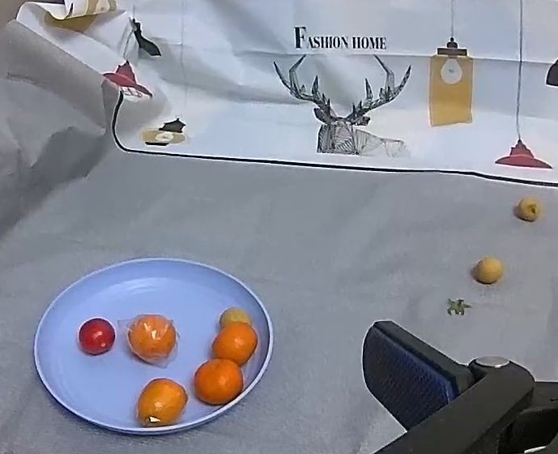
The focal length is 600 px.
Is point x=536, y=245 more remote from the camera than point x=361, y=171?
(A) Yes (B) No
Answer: (B)
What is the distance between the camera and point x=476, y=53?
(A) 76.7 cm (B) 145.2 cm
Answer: (A)
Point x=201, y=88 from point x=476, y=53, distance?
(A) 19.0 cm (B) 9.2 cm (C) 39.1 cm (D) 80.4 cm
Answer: (C)
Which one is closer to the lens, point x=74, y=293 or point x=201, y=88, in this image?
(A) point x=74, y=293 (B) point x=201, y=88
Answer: (A)
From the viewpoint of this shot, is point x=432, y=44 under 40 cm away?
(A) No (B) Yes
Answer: (A)
